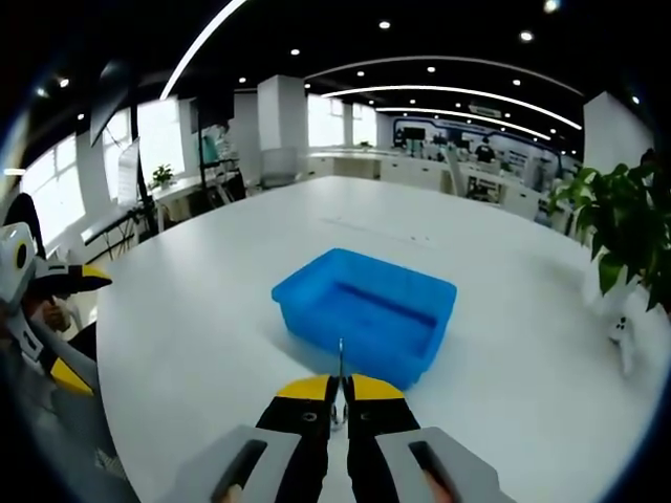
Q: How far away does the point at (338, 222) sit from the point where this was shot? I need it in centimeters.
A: roughly 53.3 cm
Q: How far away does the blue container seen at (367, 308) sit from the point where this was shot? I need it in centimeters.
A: roughly 27.1 cm
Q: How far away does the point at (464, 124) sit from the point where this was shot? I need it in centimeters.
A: roughly 382.9 cm
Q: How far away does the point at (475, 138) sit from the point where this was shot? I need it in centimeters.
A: roughly 386.8 cm
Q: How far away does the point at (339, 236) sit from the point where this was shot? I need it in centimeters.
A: roughly 46.4 cm
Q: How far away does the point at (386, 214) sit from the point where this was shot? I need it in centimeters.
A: roughly 58.5 cm
